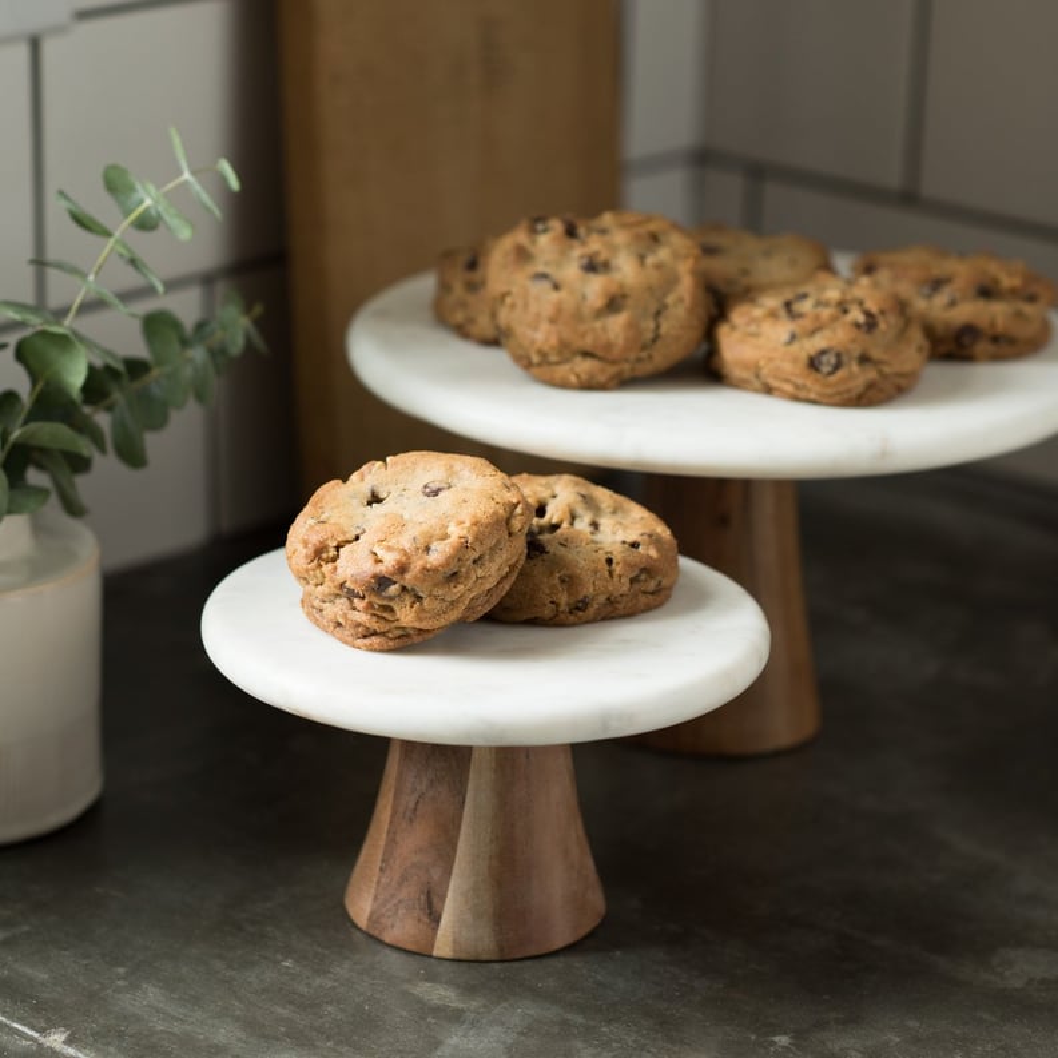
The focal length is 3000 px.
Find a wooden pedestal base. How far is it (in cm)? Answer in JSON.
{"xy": [775, 584], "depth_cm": 129.6}
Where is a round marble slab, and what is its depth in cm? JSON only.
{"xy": [490, 667], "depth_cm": 104.9}
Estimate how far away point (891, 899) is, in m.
1.172
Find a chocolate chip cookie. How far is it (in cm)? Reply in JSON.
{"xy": [406, 548], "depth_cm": 103.9}
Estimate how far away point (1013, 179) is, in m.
1.562
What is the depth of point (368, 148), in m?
1.436
